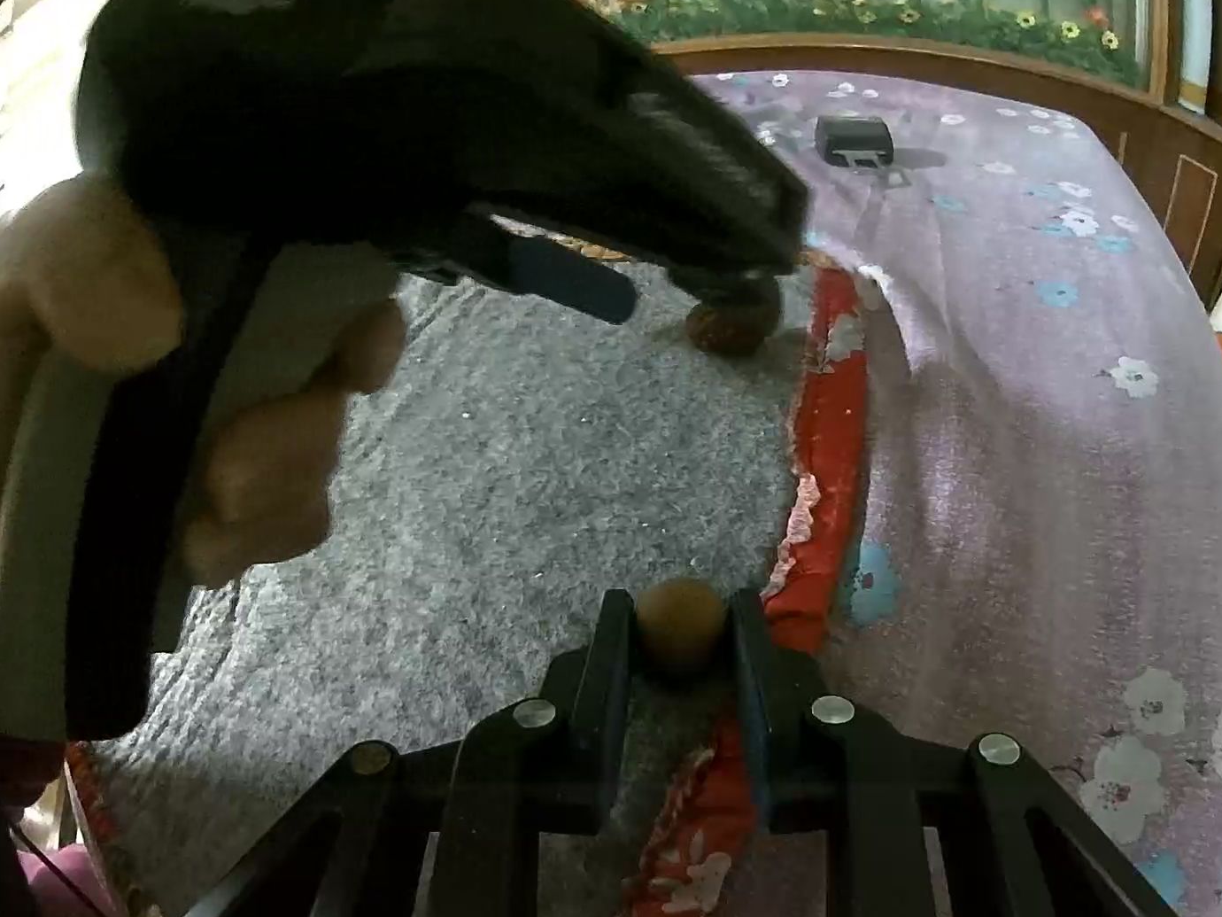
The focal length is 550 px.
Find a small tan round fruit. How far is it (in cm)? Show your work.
Pixel: (676, 614)
Opposite edges: (673, 579), (694, 674)
Size in the image = sqrt((694 - 673)^2 + (674 - 579)^2) = 97 px
True size ≈ 2.1 cm
Distance = focal length * true size / size in the image = 550 * 2.1 / 97 = 11.9 cm
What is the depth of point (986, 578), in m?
0.12
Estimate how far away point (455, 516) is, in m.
0.16
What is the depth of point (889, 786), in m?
0.06
